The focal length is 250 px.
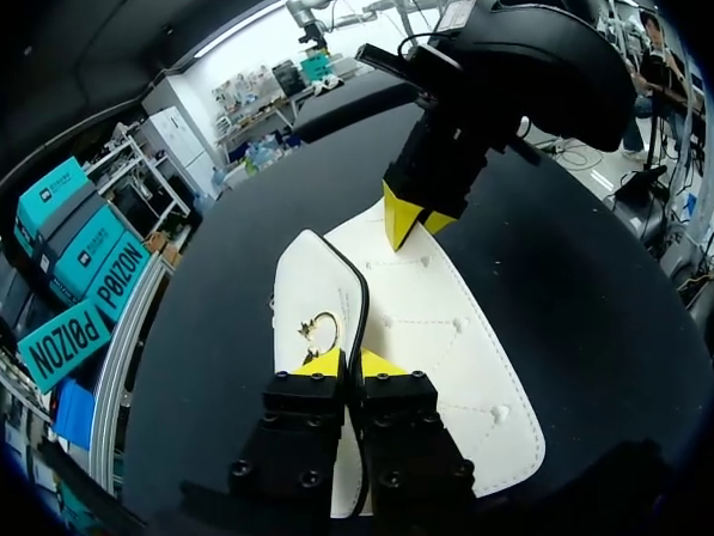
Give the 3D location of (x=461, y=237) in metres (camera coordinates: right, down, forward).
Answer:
(0.099, -0.028, 0.225)

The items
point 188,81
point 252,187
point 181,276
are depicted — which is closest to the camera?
point 181,276

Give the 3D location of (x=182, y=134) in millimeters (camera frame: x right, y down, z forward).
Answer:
(-3059, -2336, 3205)

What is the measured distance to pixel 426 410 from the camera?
0.235ft

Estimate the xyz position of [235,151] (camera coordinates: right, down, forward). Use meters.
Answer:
(-2.280, -2.184, 3.995)

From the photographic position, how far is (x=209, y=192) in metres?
3.662

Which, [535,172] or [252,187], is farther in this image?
[252,187]

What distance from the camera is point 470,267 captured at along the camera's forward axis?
20.0 centimetres

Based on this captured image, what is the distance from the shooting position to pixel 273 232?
0.378 metres

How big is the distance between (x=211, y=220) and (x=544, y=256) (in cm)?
70.0

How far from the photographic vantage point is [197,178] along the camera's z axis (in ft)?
11.267

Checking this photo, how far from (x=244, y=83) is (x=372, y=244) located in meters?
5.186

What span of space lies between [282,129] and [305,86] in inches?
35.91

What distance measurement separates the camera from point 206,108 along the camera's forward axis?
3.604m

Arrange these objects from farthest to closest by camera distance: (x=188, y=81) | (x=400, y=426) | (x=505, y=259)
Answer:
(x=188, y=81) > (x=505, y=259) > (x=400, y=426)

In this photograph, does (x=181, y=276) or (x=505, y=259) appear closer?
(x=505, y=259)

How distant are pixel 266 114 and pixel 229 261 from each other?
14.906 feet

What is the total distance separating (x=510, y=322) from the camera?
157 mm

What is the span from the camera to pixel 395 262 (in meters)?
0.164

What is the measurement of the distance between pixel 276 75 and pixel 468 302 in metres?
4.827

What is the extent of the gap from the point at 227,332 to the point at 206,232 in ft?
1.270

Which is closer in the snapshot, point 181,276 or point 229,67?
point 181,276

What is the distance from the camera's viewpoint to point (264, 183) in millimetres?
574
